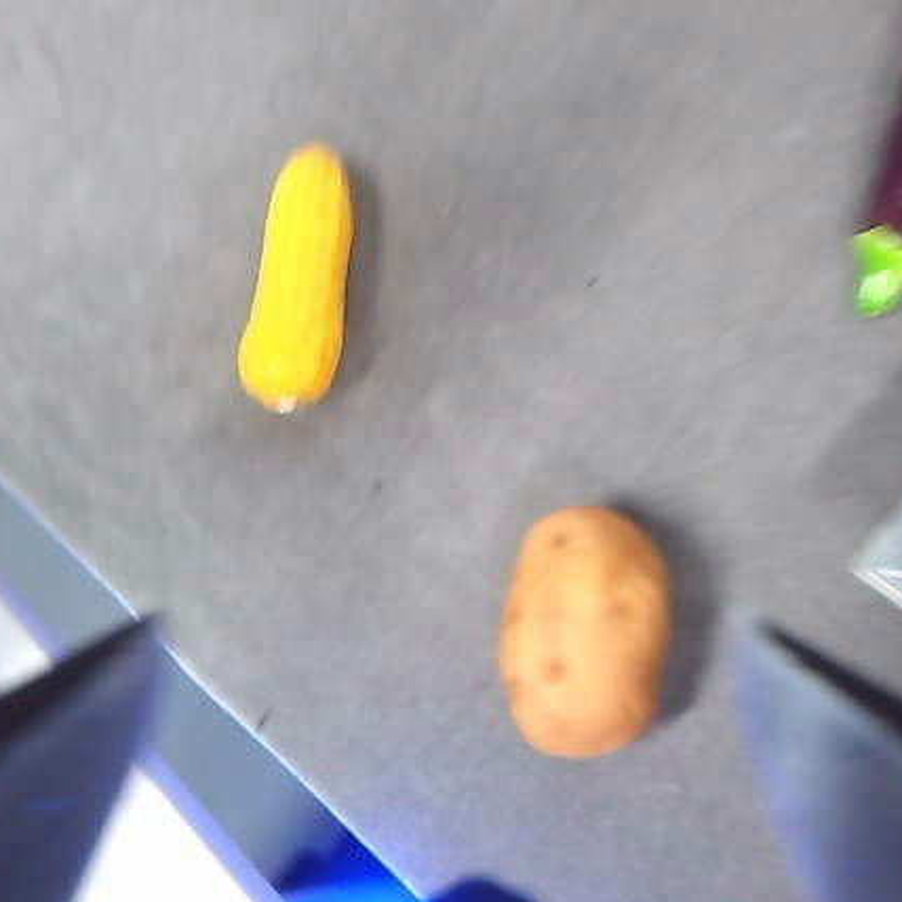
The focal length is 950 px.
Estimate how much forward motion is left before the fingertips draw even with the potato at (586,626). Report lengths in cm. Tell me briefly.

Approximately 17.7 centimeters.

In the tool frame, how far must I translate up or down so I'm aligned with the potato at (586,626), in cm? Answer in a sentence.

Move 10.8 centimeters down.

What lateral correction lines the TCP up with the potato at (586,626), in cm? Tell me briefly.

Roughly 4.4 centimeters right.

